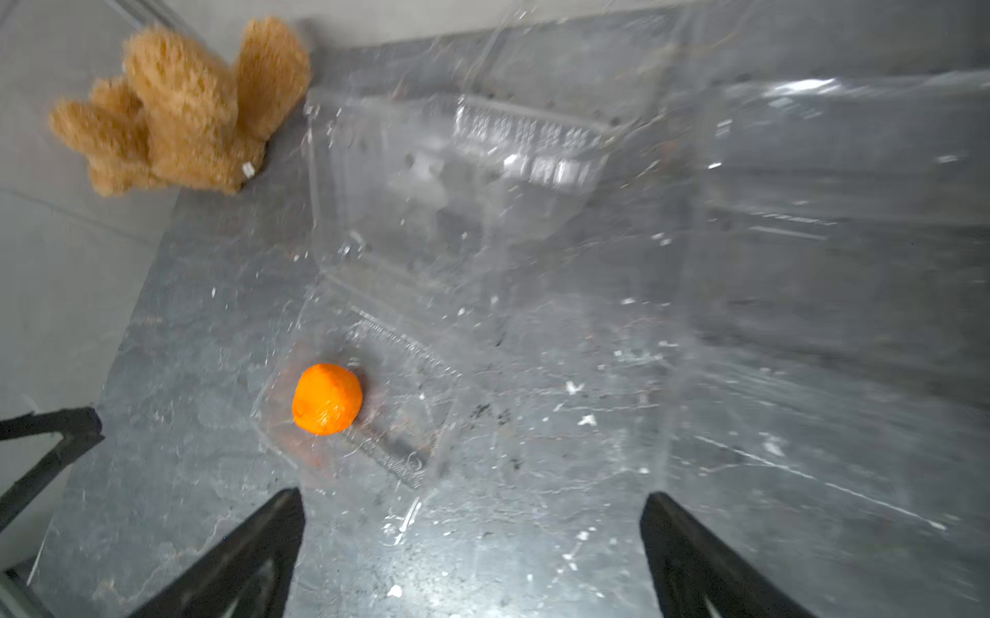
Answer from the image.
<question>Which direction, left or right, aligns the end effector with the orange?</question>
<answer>Easy: left.</answer>
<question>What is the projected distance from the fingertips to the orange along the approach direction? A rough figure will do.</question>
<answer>6 inches ahead.</answer>
